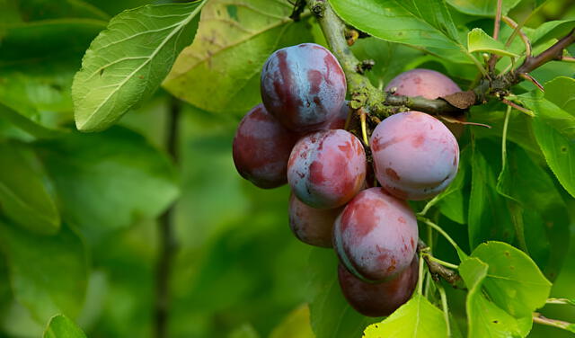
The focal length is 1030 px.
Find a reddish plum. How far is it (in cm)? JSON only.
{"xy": [375, 235], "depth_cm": 46.8}
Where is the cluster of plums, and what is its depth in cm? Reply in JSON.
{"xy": [343, 167], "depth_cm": 46.8}
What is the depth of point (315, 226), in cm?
50.0
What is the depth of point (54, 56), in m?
0.643
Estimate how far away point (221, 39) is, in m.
0.596
